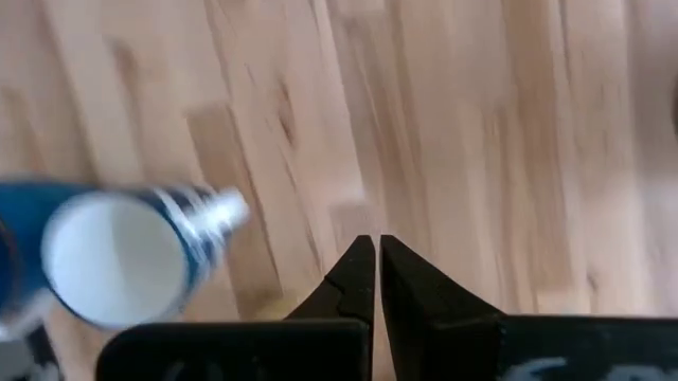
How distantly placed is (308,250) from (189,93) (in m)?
0.165

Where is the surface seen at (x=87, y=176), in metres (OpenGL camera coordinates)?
(-0.224, 0.013, -0.294)

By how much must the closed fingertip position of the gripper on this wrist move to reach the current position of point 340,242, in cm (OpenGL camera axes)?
(-1.5, -2.6, -18.9)

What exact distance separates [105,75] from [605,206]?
0.431 metres

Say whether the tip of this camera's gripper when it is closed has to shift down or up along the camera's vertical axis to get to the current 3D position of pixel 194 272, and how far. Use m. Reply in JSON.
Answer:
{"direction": "down", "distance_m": 0.028}

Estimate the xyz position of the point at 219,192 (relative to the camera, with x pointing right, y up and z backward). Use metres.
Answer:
(-0.108, -0.001, -0.294)

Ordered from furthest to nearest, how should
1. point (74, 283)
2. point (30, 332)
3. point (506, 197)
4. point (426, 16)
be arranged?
point (30, 332) > point (506, 197) > point (426, 16) > point (74, 283)

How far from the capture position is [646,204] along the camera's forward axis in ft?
0.938

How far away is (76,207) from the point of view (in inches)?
7.40

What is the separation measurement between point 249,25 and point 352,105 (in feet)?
0.337

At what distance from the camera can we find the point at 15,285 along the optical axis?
0.200 meters

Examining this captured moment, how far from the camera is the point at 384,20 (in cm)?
26.9

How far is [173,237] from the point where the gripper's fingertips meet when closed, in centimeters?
13.4

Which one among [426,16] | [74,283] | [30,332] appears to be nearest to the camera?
[74,283]

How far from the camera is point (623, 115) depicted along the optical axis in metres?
0.275

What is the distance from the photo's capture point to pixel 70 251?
0.628 feet

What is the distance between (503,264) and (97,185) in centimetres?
35.8

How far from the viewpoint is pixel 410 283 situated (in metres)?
0.073

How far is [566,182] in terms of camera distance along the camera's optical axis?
0.285 m

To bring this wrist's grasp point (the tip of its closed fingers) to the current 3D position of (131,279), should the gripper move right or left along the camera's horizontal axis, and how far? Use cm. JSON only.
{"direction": "left", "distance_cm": 13.2}

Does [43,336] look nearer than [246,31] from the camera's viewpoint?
No

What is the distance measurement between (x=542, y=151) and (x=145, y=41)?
33.6 cm

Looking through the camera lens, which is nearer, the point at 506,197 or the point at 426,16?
the point at 426,16

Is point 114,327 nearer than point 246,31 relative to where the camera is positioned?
Yes

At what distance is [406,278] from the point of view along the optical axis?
2.95 inches

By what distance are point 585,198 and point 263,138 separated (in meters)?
0.274

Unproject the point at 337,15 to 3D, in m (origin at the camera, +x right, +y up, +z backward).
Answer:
(-0.007, 0.139, -0.269)
